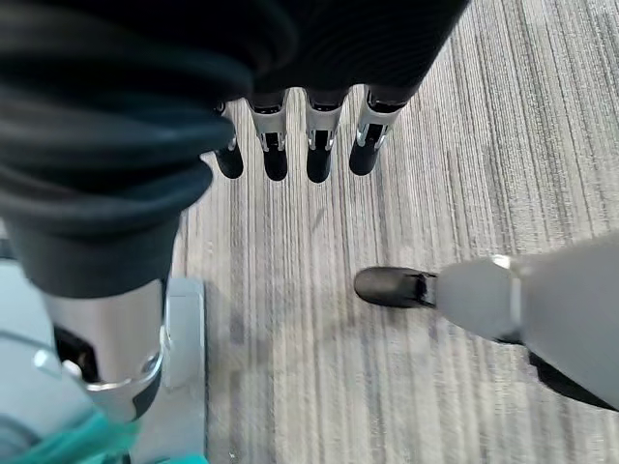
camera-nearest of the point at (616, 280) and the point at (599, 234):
the point at (616, 280)
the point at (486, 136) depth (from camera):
52 cm
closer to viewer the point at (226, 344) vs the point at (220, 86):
the point at (220, 86)
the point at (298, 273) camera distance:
56 cm
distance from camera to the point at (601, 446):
43 cm
